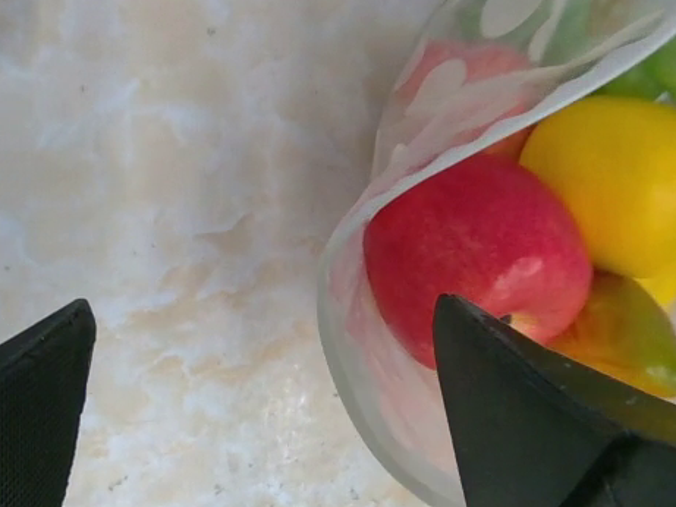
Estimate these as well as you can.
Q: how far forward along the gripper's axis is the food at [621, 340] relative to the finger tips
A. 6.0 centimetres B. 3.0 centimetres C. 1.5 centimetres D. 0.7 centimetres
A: B. 3.0 centimetres
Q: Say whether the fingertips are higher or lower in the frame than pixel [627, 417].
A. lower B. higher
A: B. higher
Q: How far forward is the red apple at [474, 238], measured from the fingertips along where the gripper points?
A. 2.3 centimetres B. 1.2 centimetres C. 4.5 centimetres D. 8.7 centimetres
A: C. 4.5 centimetres
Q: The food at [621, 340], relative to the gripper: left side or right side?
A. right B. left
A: A. right
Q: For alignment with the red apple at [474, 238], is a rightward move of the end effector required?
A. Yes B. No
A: A. Yes
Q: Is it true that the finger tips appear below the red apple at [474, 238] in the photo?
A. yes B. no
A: A. yes
